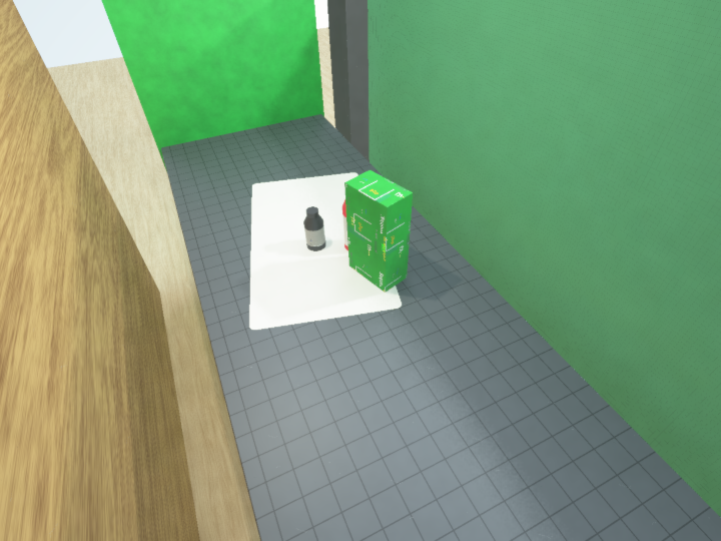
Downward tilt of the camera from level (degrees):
43
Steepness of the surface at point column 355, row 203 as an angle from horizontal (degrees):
90
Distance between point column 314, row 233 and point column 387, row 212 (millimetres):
268
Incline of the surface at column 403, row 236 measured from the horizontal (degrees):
90
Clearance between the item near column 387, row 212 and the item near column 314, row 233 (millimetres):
91
